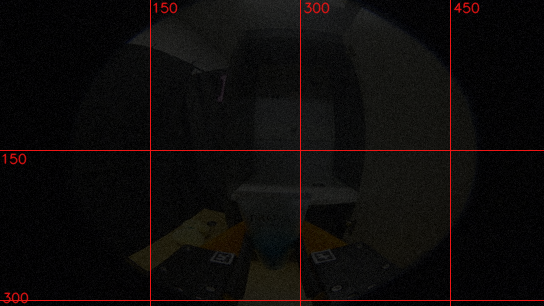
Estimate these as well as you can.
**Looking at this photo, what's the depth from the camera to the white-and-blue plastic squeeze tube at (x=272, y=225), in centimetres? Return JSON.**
{"value_cm": 9.2}

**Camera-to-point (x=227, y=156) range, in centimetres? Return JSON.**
{"value_cm": 30.6}

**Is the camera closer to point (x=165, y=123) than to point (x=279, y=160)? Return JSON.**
{"value": false}

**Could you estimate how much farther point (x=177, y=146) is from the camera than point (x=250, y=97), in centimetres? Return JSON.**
{"value_cm": 33.8}

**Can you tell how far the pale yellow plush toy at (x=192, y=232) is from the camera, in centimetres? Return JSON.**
{"value_cm": 38.8}

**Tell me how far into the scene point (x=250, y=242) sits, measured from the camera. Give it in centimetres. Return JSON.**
{"value_cm": 10.1}

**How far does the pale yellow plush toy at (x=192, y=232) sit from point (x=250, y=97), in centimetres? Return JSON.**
{"value_cm": 62.4}

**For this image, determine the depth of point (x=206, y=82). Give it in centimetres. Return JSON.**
{"value_cm": 89.1}

